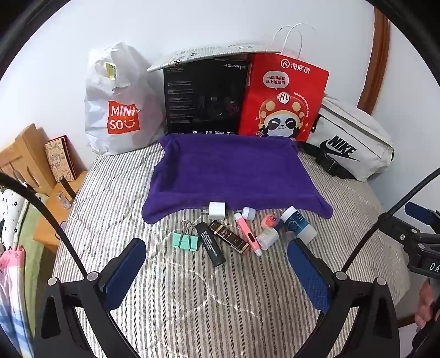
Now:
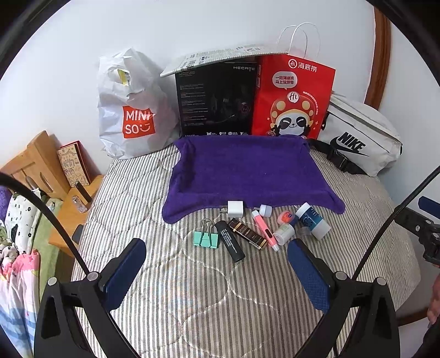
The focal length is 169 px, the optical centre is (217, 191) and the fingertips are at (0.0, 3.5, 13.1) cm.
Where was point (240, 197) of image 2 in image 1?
[224, 198]
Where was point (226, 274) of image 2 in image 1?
[205, 278]
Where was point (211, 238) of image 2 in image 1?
[190, 241]
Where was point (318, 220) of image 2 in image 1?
[303, 225]
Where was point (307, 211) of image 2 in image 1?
[293, 216]
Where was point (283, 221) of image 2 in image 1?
[267, 225]
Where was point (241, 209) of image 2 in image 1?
[223, 211]
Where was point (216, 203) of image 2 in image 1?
[198, 204]
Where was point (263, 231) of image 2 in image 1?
[246, 235]
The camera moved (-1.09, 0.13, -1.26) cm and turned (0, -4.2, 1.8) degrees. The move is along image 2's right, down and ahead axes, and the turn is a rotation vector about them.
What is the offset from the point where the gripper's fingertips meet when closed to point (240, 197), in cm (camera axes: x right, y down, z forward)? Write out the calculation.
In image 1: (224, 198)
Lens distortion: small
Without the rotation = (224, 198) rotated by (0, 4.2, -1.8) degrees = (237, 198)
Parallax in x = 237 - 240 = -3 px, too small to triangulate
Depth: about 31.3 cm
Right of the camera = (x - centre x) * depth / focal length = (240 - 217) * 31.3 / 169 = 4.3 cm
Down from the camera = (y - centre y) * depth / focal length = (197 - 191) * 31.3 / 169 = 1.1 cm
From the fingertips = (right, down, depth) - fingertips = (4.3, 1.1, 31.3) - (0.0, 3.5, 13.1) = (4.3, -2.4, 18.2) cm
If I closed now, would that point be between the fingertips? no
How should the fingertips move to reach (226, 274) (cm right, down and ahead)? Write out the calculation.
In image 1: (205, 278)
Lens distortion: too large to triangulate
Depth: about 25.1 cm
Right of the camera: about 1.4 cm
Down from the camera: about 13.4 cm
From the fingertips = (right, down, depth) - fingertips = (1.4, 13.4, 25.1) - (0.0, 3.5, 13.1) = (1.4, 9.9, 12.0) cm
If I closed now, would that point be between the fingertips? no
